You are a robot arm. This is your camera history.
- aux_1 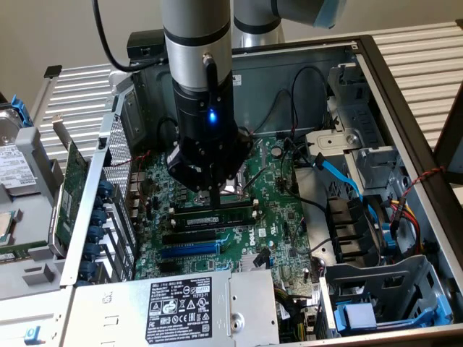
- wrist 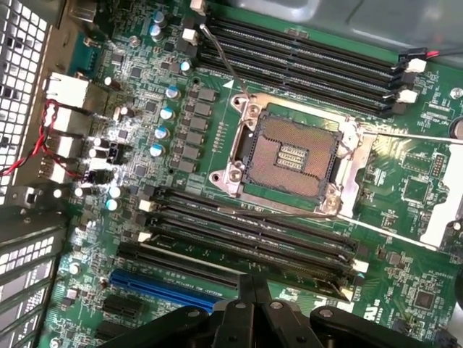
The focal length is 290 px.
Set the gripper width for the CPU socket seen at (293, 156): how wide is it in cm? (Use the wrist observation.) 5.9 cm
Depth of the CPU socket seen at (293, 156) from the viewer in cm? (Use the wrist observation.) 20.2 cm
